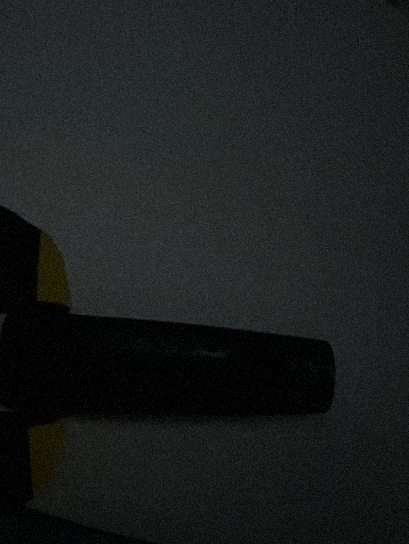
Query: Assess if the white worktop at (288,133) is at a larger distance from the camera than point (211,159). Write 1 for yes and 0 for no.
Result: 1
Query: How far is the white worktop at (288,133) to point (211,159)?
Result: 6.7 cm.
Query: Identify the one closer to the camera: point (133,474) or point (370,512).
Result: Point (133,474).
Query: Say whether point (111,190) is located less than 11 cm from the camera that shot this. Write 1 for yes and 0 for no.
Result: 0
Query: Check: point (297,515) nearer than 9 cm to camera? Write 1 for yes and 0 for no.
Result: 0
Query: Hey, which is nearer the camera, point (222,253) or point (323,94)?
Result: Point (222,253).
